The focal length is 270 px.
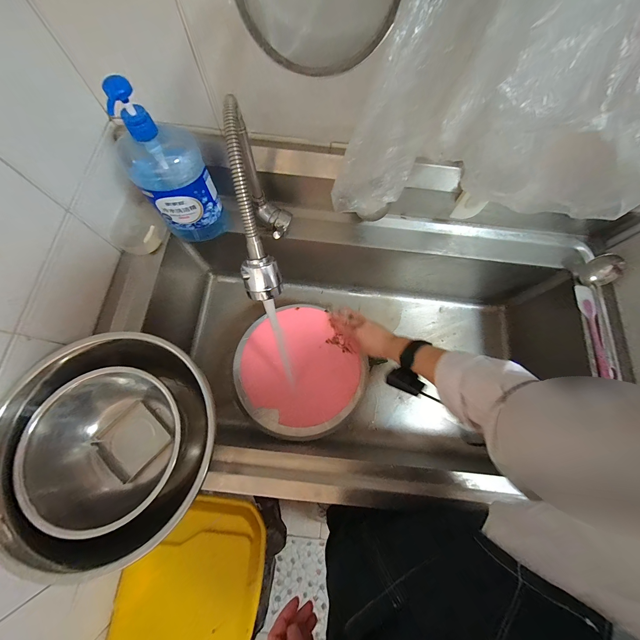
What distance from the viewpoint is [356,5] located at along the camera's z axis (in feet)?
0.710

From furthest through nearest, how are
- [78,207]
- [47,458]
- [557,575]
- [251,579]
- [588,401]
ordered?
[251,579], [78,207], [47,458], [588,401], [557,575]

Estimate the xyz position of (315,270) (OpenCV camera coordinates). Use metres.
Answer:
(-0.014, -0.161, 0.880)

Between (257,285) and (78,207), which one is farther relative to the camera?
(78,207)

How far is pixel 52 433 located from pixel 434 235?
740mm

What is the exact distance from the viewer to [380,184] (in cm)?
28.6

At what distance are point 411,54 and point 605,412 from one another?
0.364 m

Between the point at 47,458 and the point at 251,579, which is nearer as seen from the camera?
the point at 47,458

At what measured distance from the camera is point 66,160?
41.4cm

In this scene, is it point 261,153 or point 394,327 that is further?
point 394,327

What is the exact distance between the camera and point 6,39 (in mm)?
322

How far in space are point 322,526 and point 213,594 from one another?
0.496 meters

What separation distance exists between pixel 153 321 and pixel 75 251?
0.166 m

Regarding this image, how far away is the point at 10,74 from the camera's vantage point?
33.3 cm

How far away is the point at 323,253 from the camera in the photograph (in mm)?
838

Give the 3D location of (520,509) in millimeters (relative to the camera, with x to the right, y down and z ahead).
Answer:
(174, 165, 237)

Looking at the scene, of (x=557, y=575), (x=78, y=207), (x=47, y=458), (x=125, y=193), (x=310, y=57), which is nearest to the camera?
(x=557, y=575)

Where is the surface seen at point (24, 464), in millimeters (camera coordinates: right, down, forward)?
(-396, 193, 365)

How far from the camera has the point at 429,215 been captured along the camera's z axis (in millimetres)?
588

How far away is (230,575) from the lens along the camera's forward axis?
667mm

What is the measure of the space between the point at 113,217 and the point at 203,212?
0.178 m

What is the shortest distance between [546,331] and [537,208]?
475 millimetres

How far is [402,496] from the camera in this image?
1.441 ft
